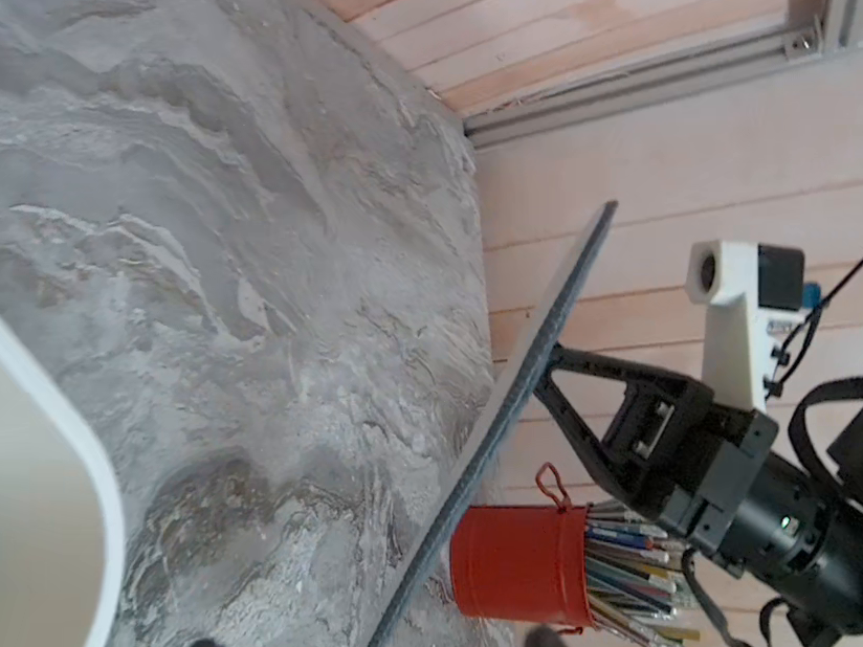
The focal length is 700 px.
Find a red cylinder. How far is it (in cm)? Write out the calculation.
Pixel: (519, 549)
Edges: (450, 565), (584, 566)
Size in pixels = √((584 − 450)² + (566 − 565)²) = 134 px
Real size ≈ 11.2 cm
Depth = focal length × real size / size in pixels = 700 × 11.2 / 134 = 58.5 cm
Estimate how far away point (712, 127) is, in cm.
73.5
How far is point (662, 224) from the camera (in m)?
0.75
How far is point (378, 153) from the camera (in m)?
0.58
